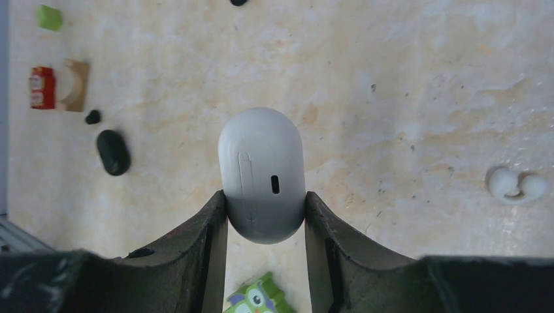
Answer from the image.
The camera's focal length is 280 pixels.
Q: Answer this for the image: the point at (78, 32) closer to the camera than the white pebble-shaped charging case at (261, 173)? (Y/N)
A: N
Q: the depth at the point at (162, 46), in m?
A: I'd say 0.34 m.
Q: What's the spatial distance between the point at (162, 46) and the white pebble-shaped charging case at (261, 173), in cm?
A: ~30 cm
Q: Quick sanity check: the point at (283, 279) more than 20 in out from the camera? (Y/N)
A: N
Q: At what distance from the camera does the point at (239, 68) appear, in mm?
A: Roughly 289 mm.
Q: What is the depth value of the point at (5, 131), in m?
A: The point at (5, 131) sits about 0.60 m away.
